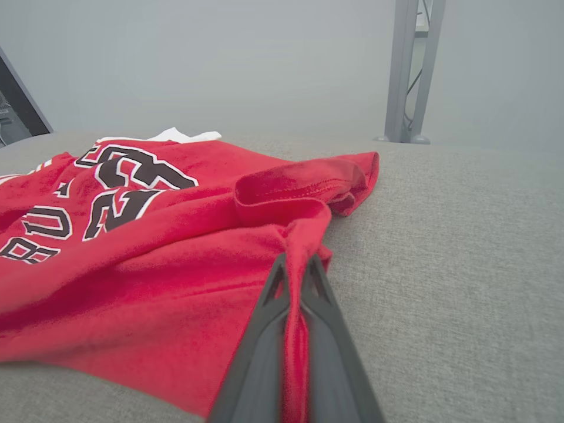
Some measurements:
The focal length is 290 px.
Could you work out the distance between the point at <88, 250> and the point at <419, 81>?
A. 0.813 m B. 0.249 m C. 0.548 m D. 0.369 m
C

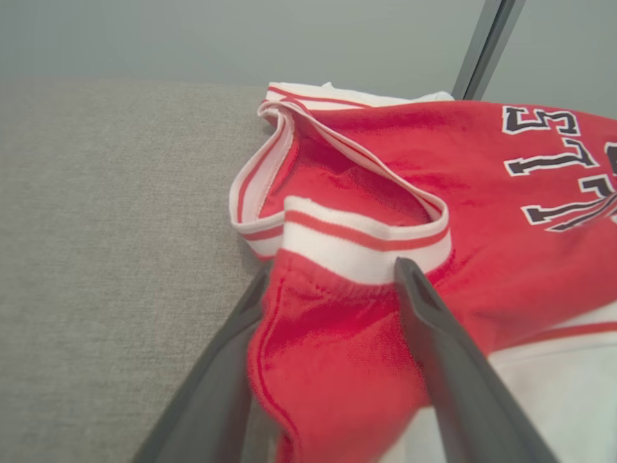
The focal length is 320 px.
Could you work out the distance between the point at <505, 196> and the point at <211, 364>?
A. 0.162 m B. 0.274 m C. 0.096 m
A

